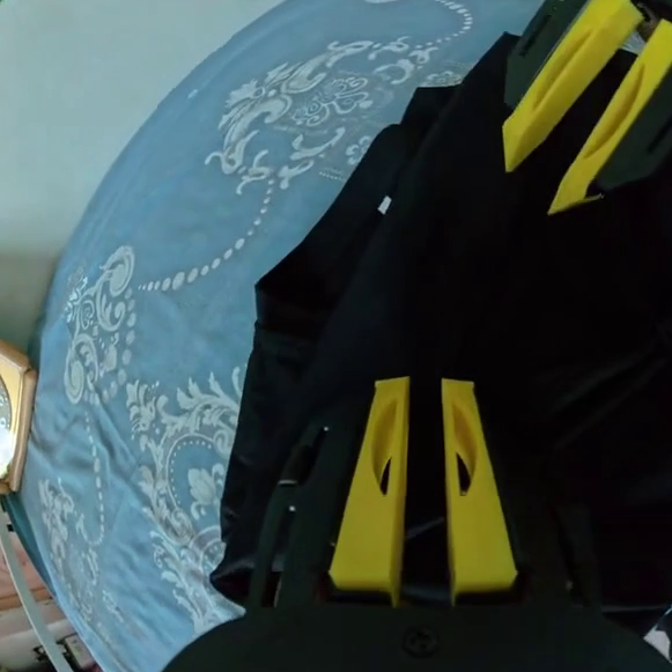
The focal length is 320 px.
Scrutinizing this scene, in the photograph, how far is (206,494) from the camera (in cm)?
24.3

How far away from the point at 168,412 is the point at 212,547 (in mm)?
125

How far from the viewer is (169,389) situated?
0.948 feet

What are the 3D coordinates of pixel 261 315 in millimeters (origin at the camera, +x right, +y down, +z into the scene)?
(-52, -15, 228)

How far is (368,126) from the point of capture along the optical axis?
10.36 inches

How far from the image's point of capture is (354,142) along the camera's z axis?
0.263m

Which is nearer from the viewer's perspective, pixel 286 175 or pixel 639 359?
pixel 639 359

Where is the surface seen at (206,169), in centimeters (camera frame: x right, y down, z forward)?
(-15.7, -19.3, 35.0)

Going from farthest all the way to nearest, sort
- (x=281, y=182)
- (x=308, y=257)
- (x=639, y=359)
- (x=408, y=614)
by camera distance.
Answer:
(x=281, y=182) > (x=308, y=257) > (x=639, y=359) > (x=408, y=614)

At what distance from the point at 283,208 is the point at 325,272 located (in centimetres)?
9.2

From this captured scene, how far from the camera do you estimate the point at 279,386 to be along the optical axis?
0.218 m

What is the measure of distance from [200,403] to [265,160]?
233 mm

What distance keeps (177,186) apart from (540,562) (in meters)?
0.465

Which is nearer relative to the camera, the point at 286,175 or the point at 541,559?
the point at 541,559

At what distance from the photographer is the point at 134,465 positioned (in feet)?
0.974

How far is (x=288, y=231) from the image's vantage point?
264 millimetres

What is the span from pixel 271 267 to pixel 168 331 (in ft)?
0.422

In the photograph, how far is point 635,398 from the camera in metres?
0.117

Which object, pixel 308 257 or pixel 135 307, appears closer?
pixel 308 257

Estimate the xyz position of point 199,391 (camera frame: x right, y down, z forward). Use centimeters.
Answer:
(-11.8, 4.3, 26.9)

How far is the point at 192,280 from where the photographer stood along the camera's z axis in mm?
306

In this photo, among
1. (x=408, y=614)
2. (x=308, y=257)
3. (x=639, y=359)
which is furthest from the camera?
(x=308, y=257)

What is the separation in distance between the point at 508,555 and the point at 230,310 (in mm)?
261
